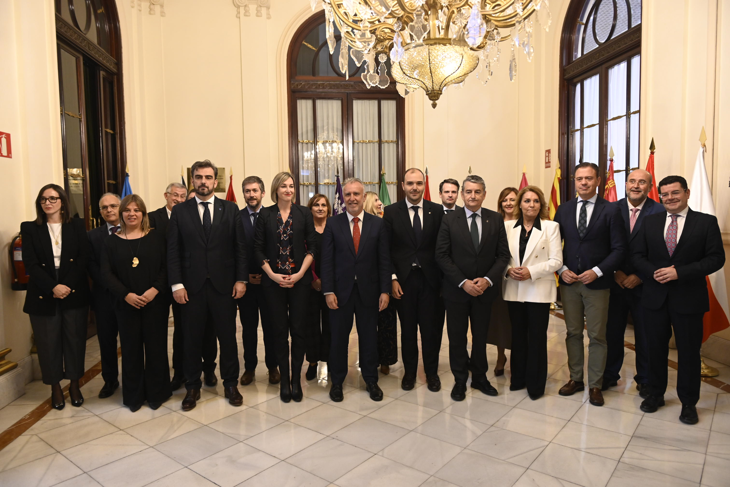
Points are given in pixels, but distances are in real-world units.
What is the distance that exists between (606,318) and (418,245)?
1480mm

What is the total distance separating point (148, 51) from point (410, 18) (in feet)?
16.9

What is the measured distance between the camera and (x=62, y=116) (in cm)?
526

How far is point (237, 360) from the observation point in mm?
3650

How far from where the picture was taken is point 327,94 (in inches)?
318

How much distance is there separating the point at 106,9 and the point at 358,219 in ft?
17.7

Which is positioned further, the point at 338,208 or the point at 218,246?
the point at 338,208

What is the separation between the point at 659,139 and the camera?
517 centimetres

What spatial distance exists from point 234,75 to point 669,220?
6450 mm

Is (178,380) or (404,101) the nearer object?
(178,380)

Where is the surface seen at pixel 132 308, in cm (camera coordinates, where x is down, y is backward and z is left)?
(46, -344, 165)

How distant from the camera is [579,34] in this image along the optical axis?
7176mm

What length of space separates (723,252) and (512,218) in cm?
137

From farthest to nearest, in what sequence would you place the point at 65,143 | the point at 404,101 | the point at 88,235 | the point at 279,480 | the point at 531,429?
the point at 404,101 > the point at 65,143 > the point at 88,235 > the point at 531,429 > the point at 279,480

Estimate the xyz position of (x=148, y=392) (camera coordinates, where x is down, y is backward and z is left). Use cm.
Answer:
(108, -354, 158)

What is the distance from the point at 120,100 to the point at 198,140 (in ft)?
4.00

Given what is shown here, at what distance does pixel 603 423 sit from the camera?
3238mm

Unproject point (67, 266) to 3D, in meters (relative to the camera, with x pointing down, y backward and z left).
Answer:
(0.17, -3.54, 2.17)

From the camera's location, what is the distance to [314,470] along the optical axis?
2691 millimetres

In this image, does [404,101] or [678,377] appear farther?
[404,101]

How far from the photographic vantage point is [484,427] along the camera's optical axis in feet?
10.5

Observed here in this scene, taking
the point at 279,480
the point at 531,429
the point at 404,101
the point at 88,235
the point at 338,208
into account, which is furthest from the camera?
the point at 404,101

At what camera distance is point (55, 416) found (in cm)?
344
